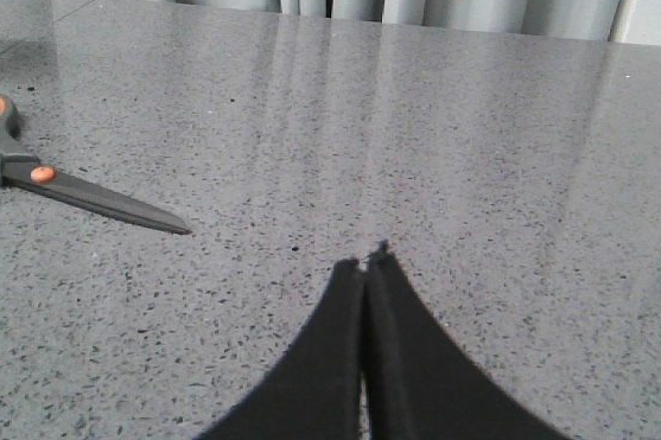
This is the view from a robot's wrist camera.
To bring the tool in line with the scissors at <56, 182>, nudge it left.
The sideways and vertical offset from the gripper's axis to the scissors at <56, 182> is 0.146 m to the left and 0.044 m down.
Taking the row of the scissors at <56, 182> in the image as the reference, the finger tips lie below it.
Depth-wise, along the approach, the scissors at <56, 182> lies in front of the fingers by 0.157 m.
